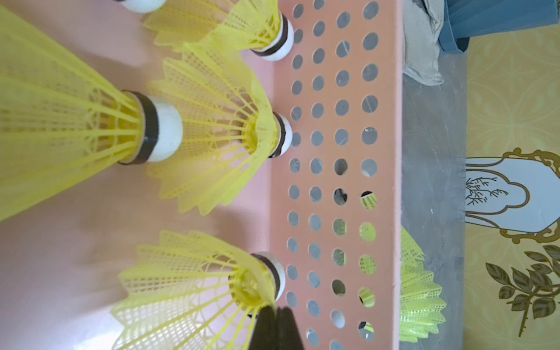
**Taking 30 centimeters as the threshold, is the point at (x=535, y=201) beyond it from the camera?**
yep

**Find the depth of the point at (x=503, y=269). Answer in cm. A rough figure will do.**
58 centimeters

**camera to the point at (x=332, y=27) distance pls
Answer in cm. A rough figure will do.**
16 centimeters

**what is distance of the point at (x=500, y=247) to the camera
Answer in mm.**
580 millimeters

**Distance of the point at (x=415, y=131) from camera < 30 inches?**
yep

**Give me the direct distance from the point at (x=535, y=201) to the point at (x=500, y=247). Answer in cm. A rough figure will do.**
10 centimeters

